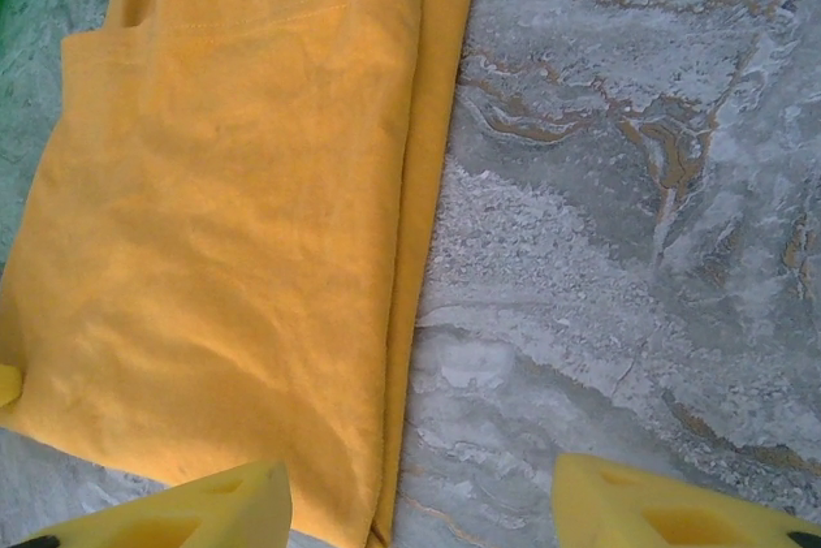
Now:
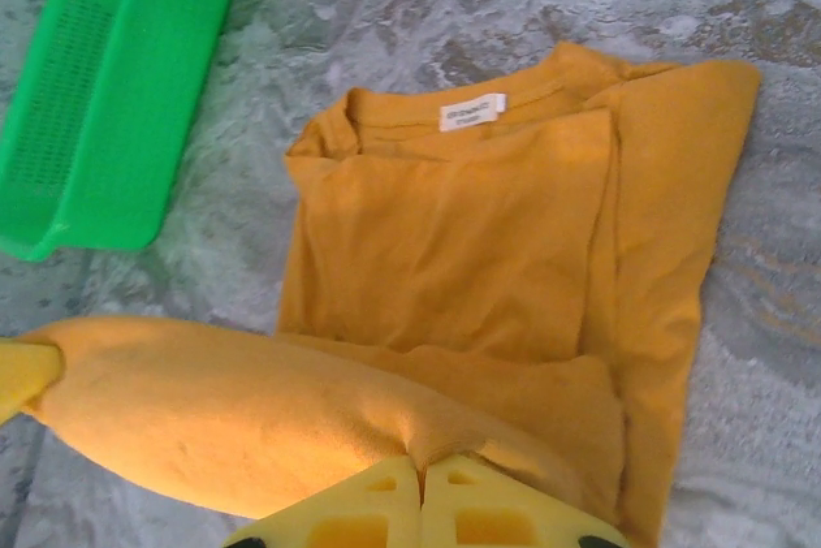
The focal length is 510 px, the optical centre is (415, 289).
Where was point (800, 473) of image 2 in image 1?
[528, 280]
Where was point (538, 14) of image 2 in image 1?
out of view
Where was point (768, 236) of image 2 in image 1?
[499, 43]
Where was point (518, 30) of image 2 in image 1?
out of view
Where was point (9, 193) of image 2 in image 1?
out of view
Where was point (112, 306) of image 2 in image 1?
out of view
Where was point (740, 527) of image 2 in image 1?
[473, 356]
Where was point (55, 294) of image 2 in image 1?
out of view
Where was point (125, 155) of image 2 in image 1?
out of view
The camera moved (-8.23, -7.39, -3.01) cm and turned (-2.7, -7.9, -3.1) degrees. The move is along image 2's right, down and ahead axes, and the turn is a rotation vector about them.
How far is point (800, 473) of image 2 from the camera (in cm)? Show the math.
In image 1: (528, 280)
Lens distortion: small
With the camera's turn undone = (528, 280) rotated by (2.7, 7.9, 3.1) degrees = (606, 263)
Parallax in y = 263 - 473 = -210 px
Pixels from centre = 263 - 289 = -26 px
Depth = (focal length * move down - pixels from centre * move ahead) / parallax = (510 * (-7.39) - (-26) * (-3.01)) / (-210) = (-3768.9 - 78.26) / (-210) = -3847.16 / (-210) = 18.3 cm
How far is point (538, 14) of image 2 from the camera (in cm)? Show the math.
In image 1: out of view, so can't triangulate
Depth ≈ 29.3 cm
